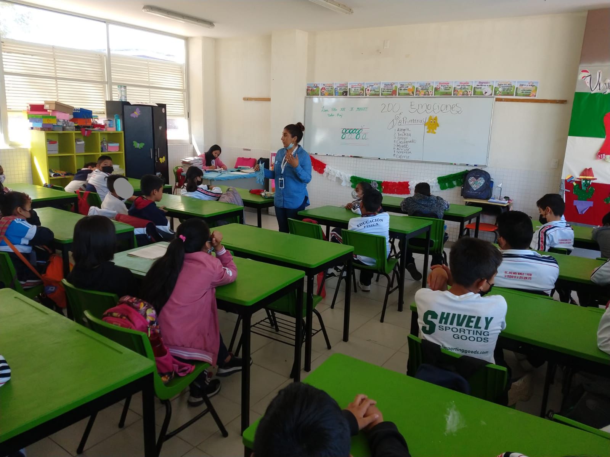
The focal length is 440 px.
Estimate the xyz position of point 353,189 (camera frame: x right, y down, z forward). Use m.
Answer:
(0.78, -0.63, 7.01)

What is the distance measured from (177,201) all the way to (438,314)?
3.27m

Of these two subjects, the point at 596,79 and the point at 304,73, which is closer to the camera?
the point at 596,79

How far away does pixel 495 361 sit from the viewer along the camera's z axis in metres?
1.94

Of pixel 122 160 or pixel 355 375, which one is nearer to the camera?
pixel 355 375

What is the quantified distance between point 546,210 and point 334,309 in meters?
1.84

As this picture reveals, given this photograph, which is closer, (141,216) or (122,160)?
(141,216)

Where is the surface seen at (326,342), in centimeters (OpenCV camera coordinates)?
(15, 79, 306)

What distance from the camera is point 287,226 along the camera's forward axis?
4.64 metres

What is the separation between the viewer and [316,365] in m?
2.81

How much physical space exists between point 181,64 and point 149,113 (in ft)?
5.55

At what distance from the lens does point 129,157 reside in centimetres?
703

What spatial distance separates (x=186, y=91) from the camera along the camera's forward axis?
8.31 meters

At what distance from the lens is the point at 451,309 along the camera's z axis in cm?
172

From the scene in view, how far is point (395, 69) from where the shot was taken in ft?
20.9

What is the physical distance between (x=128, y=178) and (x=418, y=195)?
4.27 meters

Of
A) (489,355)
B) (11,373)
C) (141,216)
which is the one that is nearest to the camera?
(11,373)

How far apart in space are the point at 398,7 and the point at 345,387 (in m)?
5.21

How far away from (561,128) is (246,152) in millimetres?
5024

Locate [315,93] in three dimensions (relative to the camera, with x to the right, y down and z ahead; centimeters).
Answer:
(16, -221, 716)

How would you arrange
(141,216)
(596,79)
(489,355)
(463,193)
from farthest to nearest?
1. (463,193)
2. (596,79)
3. (141,216)
4. (489,355)

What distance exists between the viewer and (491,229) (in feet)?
18.0

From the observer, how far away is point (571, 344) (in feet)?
5.57
